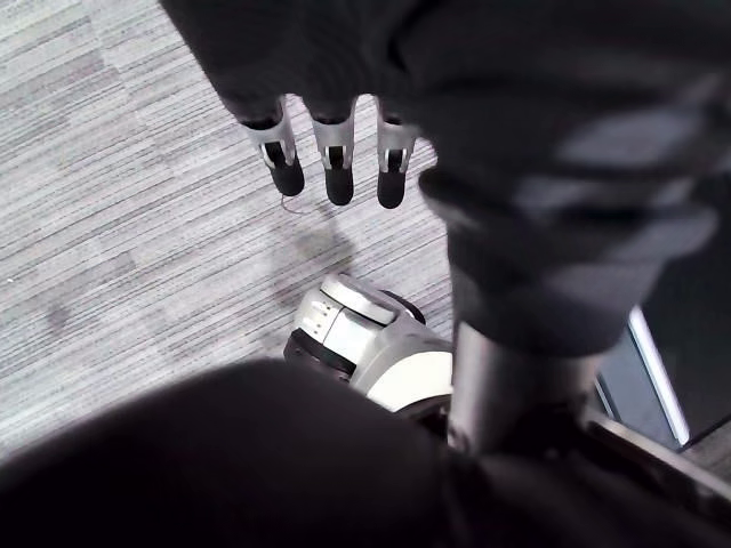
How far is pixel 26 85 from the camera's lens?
0.523m

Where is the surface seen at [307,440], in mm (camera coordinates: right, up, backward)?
(-15, -35, -76)

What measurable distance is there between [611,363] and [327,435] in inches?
23.48

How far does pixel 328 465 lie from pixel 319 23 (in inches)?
3.47

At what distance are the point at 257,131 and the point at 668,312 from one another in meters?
0.650

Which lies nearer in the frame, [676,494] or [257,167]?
[676,494]

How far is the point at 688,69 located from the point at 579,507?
0.083 metres

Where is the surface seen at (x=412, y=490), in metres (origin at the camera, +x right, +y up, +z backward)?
(0.008, -0.046, -0.077)

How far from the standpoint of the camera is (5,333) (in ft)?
1.760

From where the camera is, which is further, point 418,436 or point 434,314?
point 434,314

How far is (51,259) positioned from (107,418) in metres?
0.657

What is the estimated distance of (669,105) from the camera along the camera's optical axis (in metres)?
0.052

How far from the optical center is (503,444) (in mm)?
93

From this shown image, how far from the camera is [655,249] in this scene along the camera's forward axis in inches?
2.46

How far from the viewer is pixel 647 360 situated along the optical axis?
1.755 ft

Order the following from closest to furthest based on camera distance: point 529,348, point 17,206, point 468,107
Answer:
point 468,107
point 529,348
point 17,206

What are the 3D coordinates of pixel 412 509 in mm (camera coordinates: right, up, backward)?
(8, -48, -73)

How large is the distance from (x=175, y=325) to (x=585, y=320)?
61.9cm

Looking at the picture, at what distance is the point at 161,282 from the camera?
55.8 cm

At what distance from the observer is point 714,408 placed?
1.768 ft

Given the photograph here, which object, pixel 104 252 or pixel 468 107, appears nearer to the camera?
pixel 468 107

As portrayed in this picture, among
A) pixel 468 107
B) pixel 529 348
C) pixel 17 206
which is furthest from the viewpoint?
pixel 17 206

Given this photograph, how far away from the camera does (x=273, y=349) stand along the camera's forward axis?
0.581 m
